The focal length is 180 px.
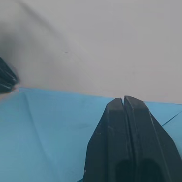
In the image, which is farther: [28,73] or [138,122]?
[28,73]

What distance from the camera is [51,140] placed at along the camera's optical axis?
102mm

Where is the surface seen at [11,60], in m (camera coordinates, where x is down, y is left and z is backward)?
(-0.023, 0.060, -0.143)

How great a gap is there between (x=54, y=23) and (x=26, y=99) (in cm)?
7.7

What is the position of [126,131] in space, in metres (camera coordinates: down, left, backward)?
(0.014, -0.013, -0.065)

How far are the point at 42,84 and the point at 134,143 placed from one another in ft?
0.269

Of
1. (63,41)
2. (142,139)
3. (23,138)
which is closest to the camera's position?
(142,139)

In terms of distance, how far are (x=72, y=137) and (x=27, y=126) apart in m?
0.029

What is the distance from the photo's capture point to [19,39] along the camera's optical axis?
6.22 inches

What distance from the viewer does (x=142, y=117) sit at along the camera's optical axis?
6.9cm

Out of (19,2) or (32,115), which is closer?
(32,115)

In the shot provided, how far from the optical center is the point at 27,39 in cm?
15.6

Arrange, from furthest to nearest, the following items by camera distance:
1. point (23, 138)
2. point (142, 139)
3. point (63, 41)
point (63, 41), point (23, 138), point (142, 139)

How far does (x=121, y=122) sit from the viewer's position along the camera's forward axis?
6.8 centimetres

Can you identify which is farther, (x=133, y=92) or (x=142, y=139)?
(x=133, y=92)

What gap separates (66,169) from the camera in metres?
0.090

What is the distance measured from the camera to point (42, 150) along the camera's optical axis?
0.099 meters

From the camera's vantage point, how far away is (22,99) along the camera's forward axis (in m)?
0.123

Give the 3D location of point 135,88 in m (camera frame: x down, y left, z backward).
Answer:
(-0.002, -0.027, -0.108)

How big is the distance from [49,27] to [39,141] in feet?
0.331

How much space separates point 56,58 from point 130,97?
0.236 feet

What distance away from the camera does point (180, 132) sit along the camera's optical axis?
0.088 m
